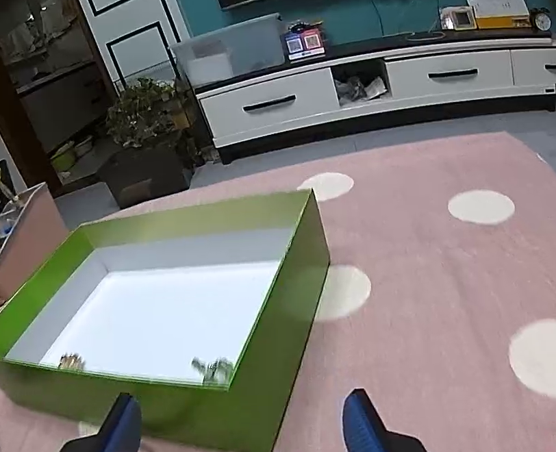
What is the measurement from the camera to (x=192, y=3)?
1903mm

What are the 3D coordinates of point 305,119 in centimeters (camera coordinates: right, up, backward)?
(12.5, 48.3, -186.8)

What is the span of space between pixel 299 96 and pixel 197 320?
5.258ft

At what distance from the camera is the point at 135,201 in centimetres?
190.9

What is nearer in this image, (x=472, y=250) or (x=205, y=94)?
(x=472, y=250)

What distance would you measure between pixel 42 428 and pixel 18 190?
9.147 feet

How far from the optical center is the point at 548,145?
1.440 m

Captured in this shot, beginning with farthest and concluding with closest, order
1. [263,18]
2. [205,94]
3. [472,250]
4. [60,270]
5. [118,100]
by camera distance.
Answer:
1. [118,100]
2. [205,94]
3. [263,18]
4. [60,270]
5. [472,250]

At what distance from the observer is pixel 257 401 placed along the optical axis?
218mm

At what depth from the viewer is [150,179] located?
1870 mm

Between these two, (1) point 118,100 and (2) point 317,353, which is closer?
(2) point 317,353

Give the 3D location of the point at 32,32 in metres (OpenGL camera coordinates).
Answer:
(-2.408, 2.094, -3.458)

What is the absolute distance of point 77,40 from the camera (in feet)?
11.683

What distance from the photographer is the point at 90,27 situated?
194.7cm

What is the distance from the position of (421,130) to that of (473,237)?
1564 mm

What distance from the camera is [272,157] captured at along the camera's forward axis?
192.0cm

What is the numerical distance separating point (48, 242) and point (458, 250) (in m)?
0.568
